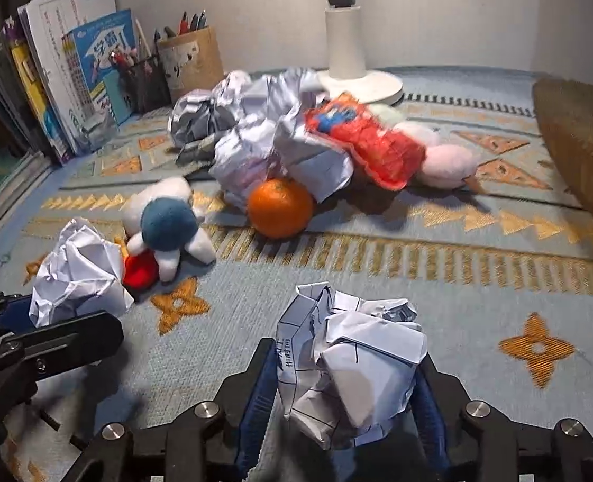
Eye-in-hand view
Input: At what distance from the camera does the point at (172, 162) appear?
A) 620 millimeters
B) 332 millimeters
Output: B)
Input: Tell me how far it is between the point at (343, 355) and the point at (524, 377).
A) 100 millimeters
B) 14 millimeters
C) 27 millimeters
D) 52 millimeters
Output: A)
Input: How far away from the viewer does the point at (524, 377) sit?
A) 353 millimeters
B) 115 millimeters
C) 617 millimeters
D) 202 millimeters
Output: B)
Input: Does the point at (104, 135) appear closer to the camera than the point at (469, 272) in this picture?
A) Yes
B) No
Output: B)
